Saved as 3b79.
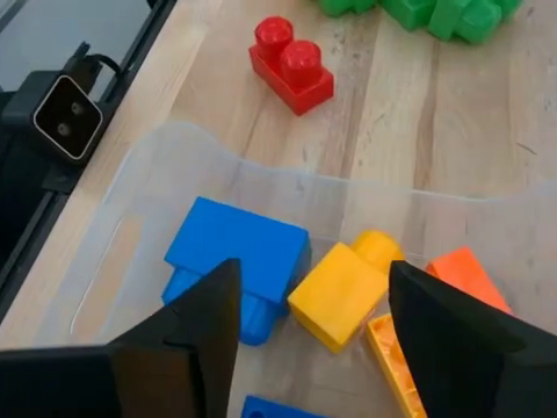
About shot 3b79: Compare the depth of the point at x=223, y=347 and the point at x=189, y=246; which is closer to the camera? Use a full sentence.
Looking at the point at x=223, y=347 and the point at x=189, y=246, what sits nearer the lens is the point at x=223, y=347.
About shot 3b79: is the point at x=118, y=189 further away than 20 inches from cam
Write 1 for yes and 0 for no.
0
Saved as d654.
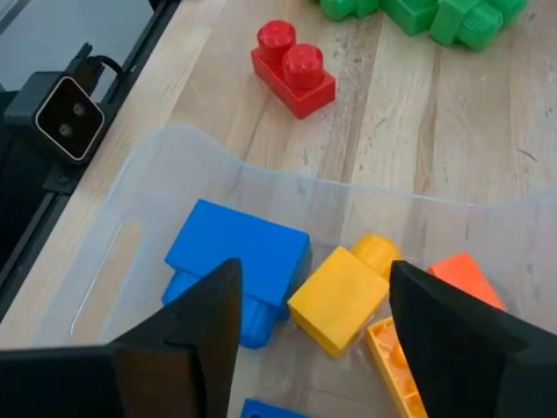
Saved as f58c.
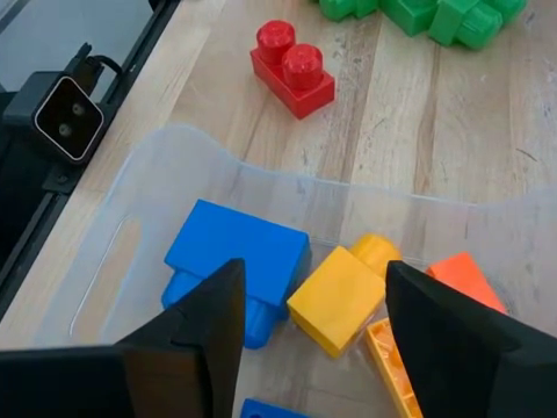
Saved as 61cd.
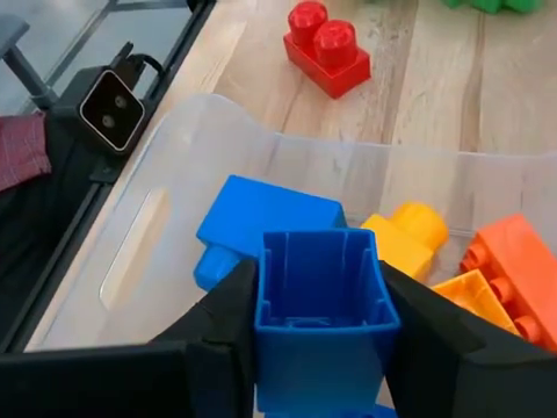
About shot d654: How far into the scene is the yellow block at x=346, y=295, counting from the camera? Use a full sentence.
Along the camera's viewing axis, the yellow block at x=346, y=295 is 6.6 inches out.
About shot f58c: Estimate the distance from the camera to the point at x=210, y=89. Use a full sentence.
From where the picture was taken, the point at x=210, y=89 is about 11.3 inches away.
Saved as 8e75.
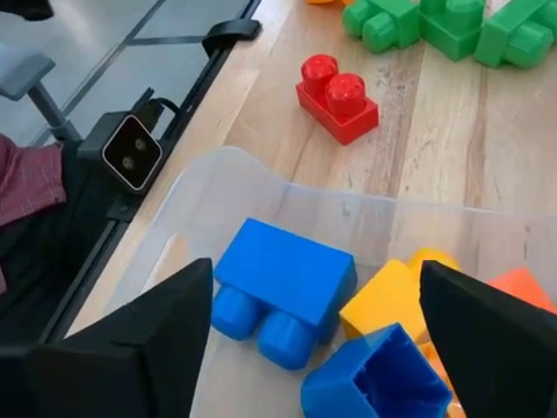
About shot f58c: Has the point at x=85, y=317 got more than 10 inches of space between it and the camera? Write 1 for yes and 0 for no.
0
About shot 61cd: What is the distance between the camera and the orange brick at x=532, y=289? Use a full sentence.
The scene depth at the orange brick at x=532, y=289 is 5.3 inches.
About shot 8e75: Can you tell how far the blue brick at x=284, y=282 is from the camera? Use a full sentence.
From the lens, the blue brick at x=284, y=282 is about 7.0 inches away.
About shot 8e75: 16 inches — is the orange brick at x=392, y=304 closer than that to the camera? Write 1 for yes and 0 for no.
1
